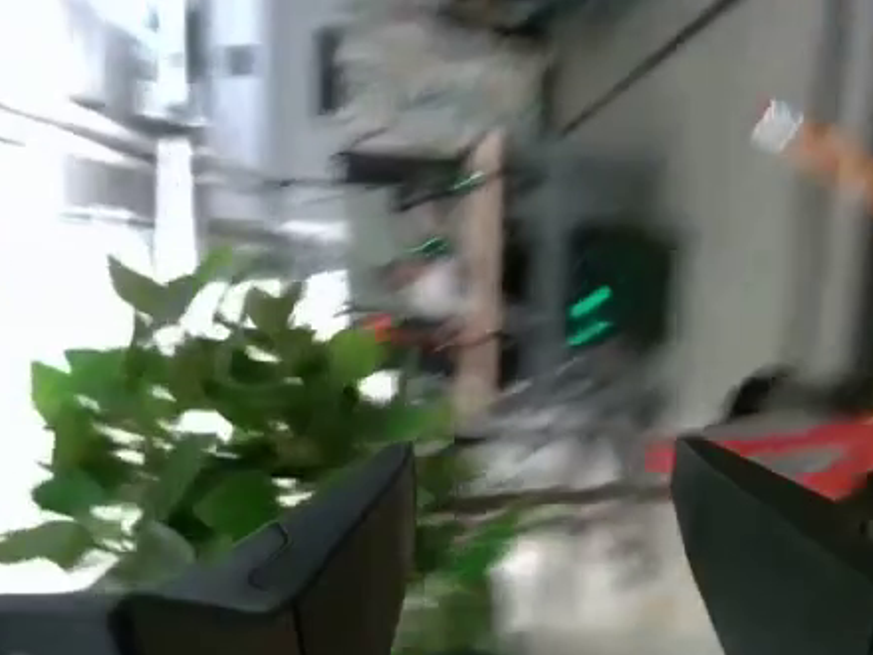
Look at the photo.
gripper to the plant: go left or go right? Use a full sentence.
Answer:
Compared with the jaws, the plant is off to the left.
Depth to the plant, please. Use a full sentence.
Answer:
Relative to the camera, the plant sits at a depth of 9 inches.
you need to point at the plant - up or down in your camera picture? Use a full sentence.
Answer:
Aiming the end effector at the plant requires, in the camera image, a move down.
